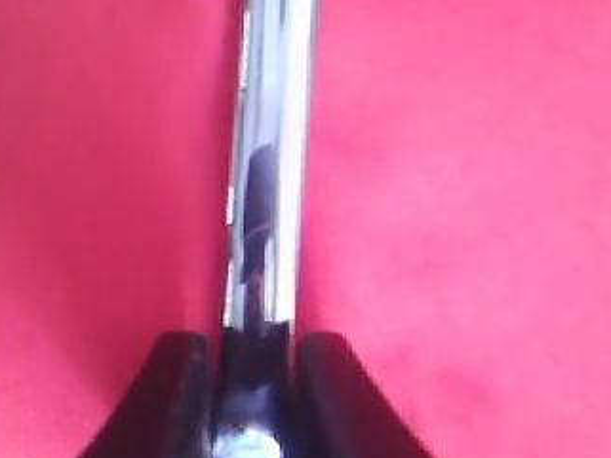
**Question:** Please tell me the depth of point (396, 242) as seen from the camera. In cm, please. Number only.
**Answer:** 12.2

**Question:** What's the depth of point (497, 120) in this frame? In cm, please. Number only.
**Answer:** 12.3

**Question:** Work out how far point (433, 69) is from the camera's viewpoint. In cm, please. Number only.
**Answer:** 12.2

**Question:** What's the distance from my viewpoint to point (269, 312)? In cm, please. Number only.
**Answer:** 11.8

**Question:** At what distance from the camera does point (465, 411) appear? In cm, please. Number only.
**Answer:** 12.5

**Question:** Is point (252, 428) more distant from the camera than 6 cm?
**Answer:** yes

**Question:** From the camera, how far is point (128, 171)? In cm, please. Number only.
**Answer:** 11.8

